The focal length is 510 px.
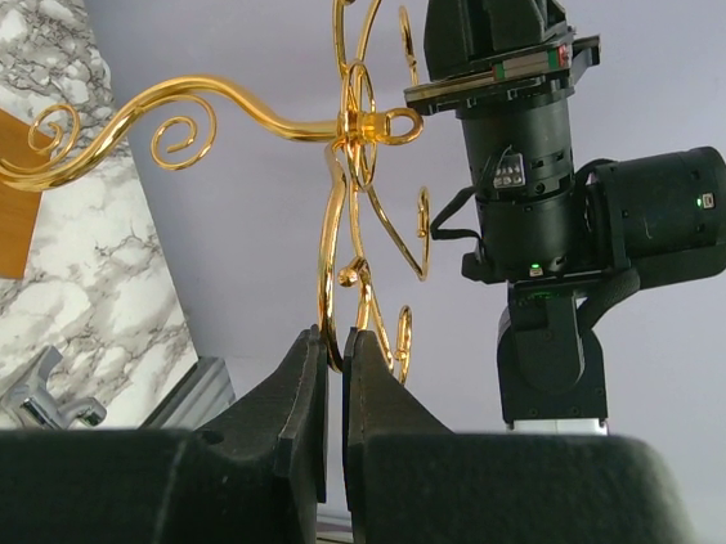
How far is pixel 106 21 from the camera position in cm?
49.9

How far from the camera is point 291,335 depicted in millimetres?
641

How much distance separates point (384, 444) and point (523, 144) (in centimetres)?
25.4

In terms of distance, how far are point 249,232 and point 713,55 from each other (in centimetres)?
46.3

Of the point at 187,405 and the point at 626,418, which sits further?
the point at 187,405

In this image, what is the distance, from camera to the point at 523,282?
0.963 ft

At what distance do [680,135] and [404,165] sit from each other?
0.239 metres

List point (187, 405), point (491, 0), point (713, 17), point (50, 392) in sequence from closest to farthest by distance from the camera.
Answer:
1. point (491, 0)
2. point (713, 17)
3. point (50, 392)
4. point (187, 405)

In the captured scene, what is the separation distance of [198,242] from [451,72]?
1.449ft

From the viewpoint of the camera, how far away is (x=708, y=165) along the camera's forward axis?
267 millimetres

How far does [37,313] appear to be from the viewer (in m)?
0.429

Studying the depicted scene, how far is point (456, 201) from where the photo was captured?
311 millimetres

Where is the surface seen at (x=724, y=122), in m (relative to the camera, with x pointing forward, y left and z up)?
(0.404, -0.292, 0.121)

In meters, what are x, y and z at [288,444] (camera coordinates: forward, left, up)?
(0.066, 0.010, -0.023)

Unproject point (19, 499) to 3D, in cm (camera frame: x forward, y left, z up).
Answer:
(3.1, 2.1, -1.4)

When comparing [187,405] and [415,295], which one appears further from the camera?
[187,405]

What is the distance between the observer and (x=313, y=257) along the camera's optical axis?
57.7cm

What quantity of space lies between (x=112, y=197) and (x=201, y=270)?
5.83 inches

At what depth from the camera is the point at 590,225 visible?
28.5cm

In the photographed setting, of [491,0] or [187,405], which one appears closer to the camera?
[491,0]

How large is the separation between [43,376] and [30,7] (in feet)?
1.013

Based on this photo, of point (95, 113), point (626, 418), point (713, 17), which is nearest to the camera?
point (713, 17)

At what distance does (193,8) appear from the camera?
483mm
